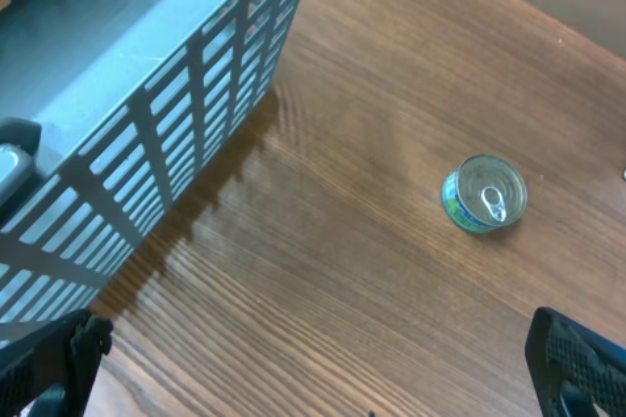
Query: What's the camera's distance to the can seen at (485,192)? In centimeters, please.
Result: Approx. 41.6 cm.
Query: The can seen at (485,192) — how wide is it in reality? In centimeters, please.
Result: Approx. 8.2 cm.
